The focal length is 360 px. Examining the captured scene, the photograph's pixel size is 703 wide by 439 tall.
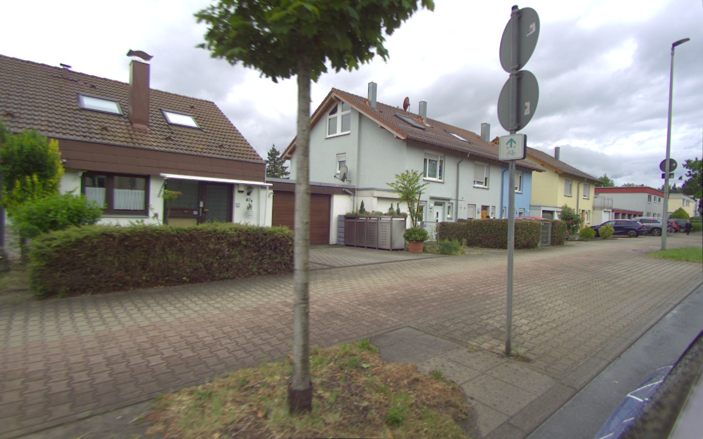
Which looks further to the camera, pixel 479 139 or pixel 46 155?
pixel 479 139

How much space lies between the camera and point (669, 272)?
9.51m

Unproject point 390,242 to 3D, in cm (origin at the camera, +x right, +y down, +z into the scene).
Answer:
(161, 96, 1330)

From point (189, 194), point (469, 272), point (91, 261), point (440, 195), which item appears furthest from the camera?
point (440, 195)

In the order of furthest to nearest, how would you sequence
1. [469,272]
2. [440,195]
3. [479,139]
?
[479,139]
[440,195]
[469,272]

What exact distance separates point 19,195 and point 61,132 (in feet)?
8.29

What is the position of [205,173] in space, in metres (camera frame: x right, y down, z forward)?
(-4.68, -1.35, 12.06)

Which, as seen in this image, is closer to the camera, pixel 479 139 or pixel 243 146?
pixel 243 146

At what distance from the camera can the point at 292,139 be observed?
2591 centimetres

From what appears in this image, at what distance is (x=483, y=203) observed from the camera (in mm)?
23699

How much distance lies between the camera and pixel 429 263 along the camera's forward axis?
945 centimetres

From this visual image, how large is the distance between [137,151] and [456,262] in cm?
969

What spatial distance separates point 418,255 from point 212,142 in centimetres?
838

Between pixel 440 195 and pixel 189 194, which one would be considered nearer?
pixel 189 194

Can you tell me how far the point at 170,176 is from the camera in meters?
10.6

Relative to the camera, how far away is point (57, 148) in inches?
344

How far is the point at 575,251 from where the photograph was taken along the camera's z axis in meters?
13.4

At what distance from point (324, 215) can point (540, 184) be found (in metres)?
25.7

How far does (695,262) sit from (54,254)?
55.3 feet

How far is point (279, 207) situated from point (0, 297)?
941 centimetres

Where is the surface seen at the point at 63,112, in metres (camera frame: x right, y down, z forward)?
(-8.60, -3.02, 11.04)

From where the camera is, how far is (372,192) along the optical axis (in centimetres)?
1613

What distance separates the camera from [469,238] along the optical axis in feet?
52.1
